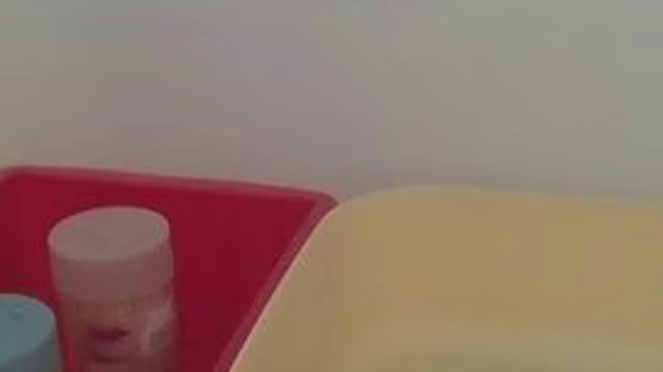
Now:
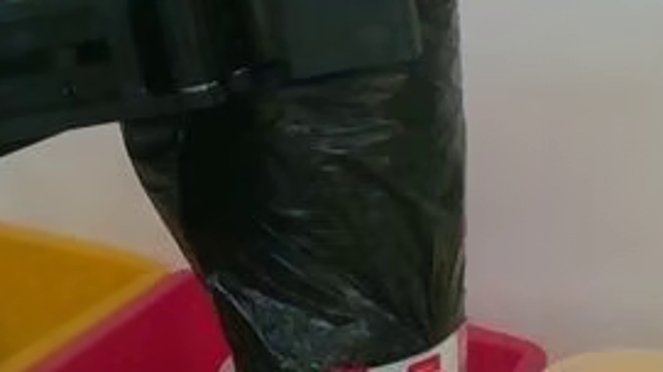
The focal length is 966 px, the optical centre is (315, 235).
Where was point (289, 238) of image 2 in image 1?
moved
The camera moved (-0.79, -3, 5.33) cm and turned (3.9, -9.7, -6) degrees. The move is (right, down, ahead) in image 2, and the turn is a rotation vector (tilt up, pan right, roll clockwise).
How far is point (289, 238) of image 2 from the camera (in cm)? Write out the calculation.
Same point in image 1: it moved, so can't triangulate
Depth by eye: about 14.5 cm
